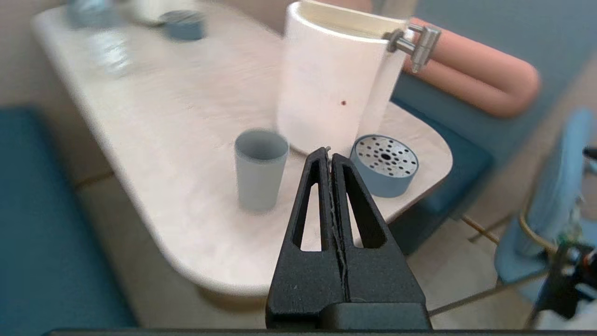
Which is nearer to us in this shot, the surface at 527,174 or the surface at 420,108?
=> The surface at 527,174 is closer.
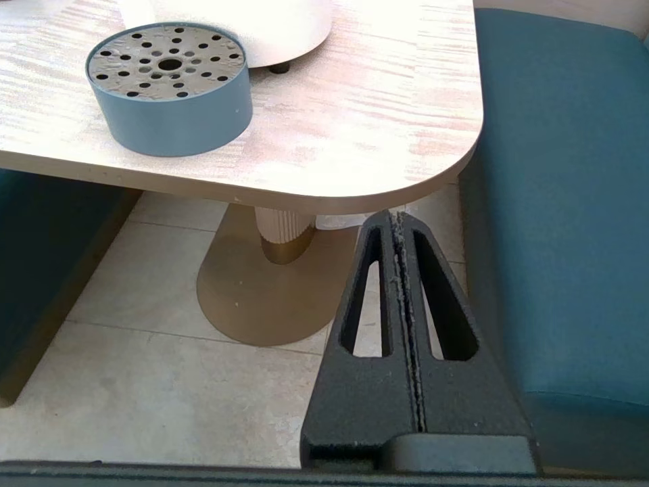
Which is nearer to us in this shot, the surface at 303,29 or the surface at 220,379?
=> The surface at 303,29 is closer.
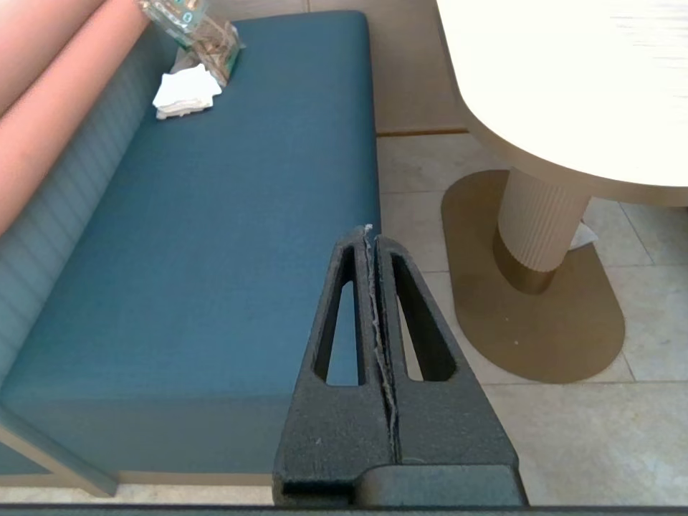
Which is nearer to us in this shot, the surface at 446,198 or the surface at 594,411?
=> The surface at 594,411 is closer.
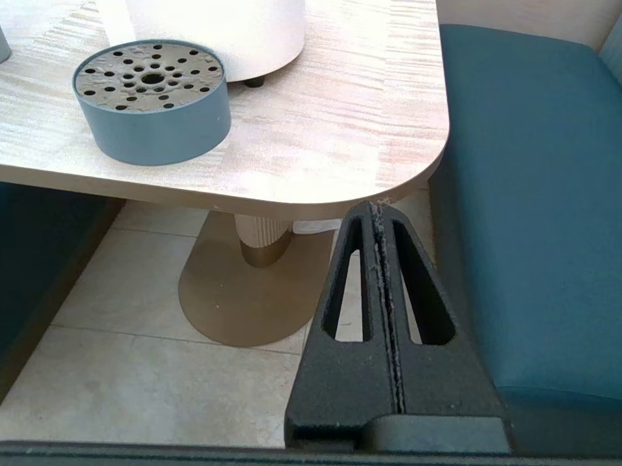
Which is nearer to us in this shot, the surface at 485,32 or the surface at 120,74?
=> The surface at 120,74 is closer.
